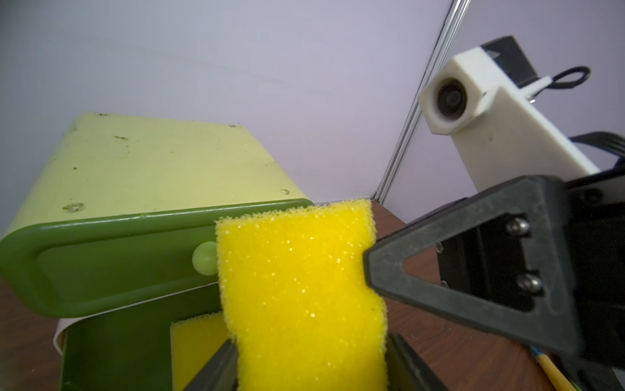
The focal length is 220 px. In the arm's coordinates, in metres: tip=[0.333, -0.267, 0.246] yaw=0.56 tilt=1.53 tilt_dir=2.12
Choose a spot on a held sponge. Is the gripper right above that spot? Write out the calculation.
Held sponge: at (304, 287)
Going straight down, the gripper lands at: (312, 334)
Gap right in the picture ~ -0.009 m
Gap up in the picture ~ -0.004 m
Picture right, in the arm's axes = (cos(yaw), sin(yaw)) = (cos(0.56), sin(0.56)) = (0.847, 0.531)
Picture up, in the arm's axes = (-sin(yaw), cos(yaw)) = (-0.531, 0.847)
Move = gap right * picture right + gap up * picture up = -0.009 * (0.847, 0.531) + (-0.004) * (-0.531, 0.847) = (-0.005, -0.008) m
Target = tip + move = (0.333, -0.267) + (-0.005, -0.008) = (0.328, -0.275) m
Length of the move = sqrt((-0.005)**2 + (-0.008)**2) = 0.009 m
Lined up (within 0.02 m)? 0.009 < 0.02, so yes
